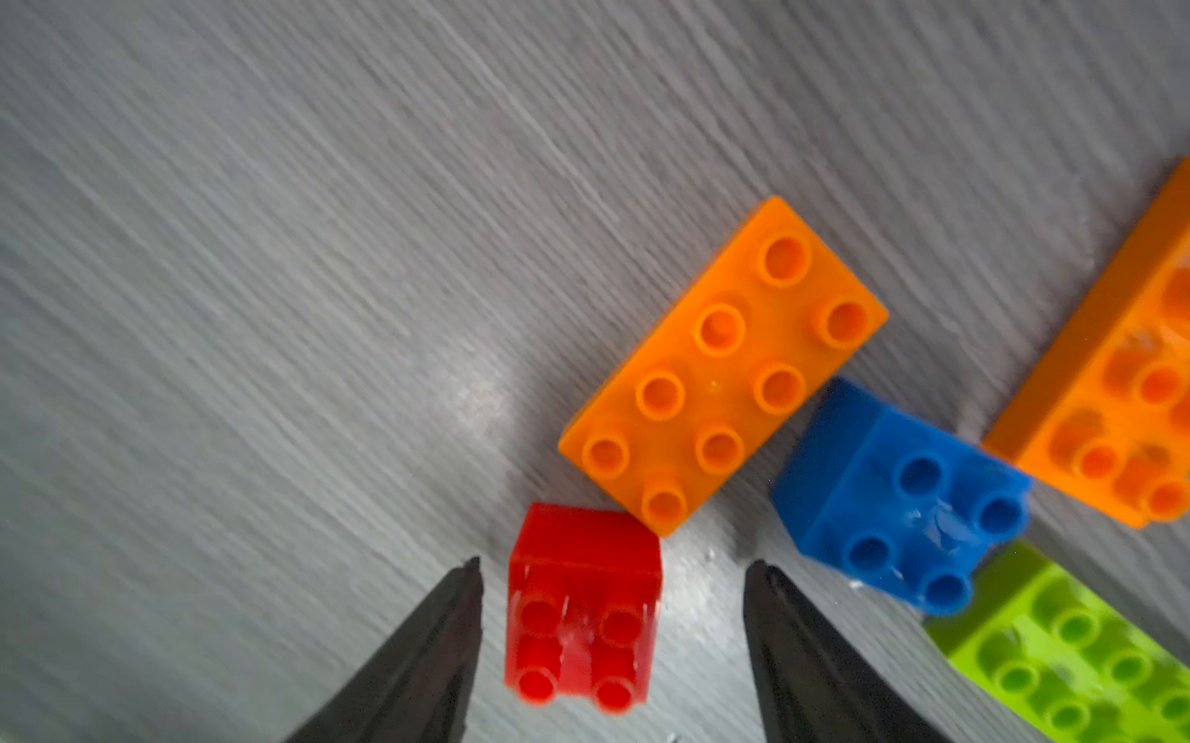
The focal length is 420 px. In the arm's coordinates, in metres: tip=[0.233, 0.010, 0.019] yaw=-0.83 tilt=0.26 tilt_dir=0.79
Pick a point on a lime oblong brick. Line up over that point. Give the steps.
Lime oblong brick: pixel (1061, 657)
Where the gripper would land: (605, 593)
Gap right in the image ~ 0.100 m
Gap up in the image ~ -0.012 m
Image right, in the arm's axes = (cos(yaw), sin(yaw)) = (cos(-0.83), sin(-0.83)) = (0.675, -0.738)
Image up, in the arm's axes = (-sin(yaw), cos(yaw)) = (0.738, 0.675)
Move = gap right * image right + gap up * image up = 0.100 * (0.675, -0.738) + (-0.012) * (0.738, 0.675) = (0.059, -0.082) m
Goal = tip + move = (0.233, 0.010) + (0.059, -0.082) = (0.292, -0.072) m
Length of the move = sqrt(0.059**2 + (-0.082)**2) = 0.101 m
Lined up before the move (within 0.02 m)? 0.101 >= 0.02, so no
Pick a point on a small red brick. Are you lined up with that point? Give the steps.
Small red brick: pixel (582, 612)
Where the gripper would land: (605, 593)
Gap right in the image ~ -0.004 m
Gap up in the image ~ 0.004 m
Image right, in the arm's axes = (cos(yaw), sin(yaw)) = (cos(-0.83), sin(-0.83)) = (0.675, -0.738)
Image up, in the arm's axes = (-sin(yaw), cos(yaw)) = (0.738, 0.675)
Move = gap right * image right + gap up * image up = -0.004 * (0.675, -0.738) + 0.004 * (0.738, 0.675) = (0.000, 0.006) m
Goal = tip + move = (0.233, 0.010) + (0.000, 0.006) = (0.233, 0.016) m
Length of the move = sqrt(0.000**2 + 0.006**2) = 0.006 m
Lined up (within 0.02 m)? 0.006 < 0.02, so yes
